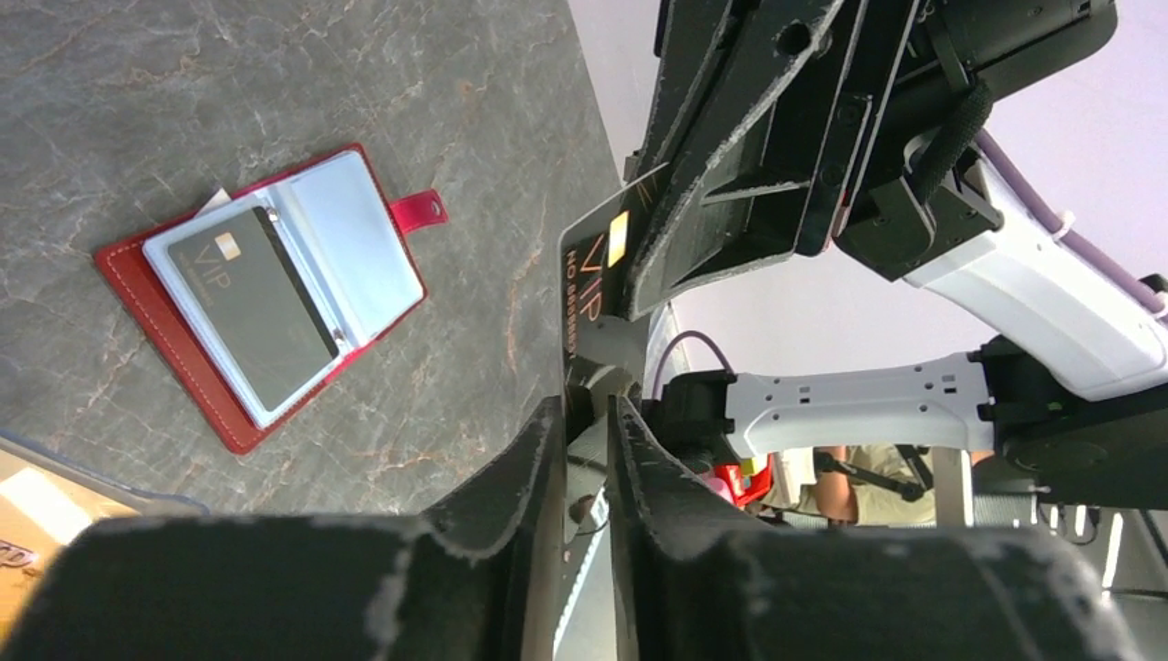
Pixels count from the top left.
Q: If something struck the black card at (233, 262) on its left as seen in the photo, would the black card at (233, 262) move toward the edge or the middle of the frame? Return JSON.
A: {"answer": "the middle"}
Q: To tow the black card at (233, 262) toward the nearer side edge of the picture, do you pull it right? Return JSON.
A: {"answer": "no"}
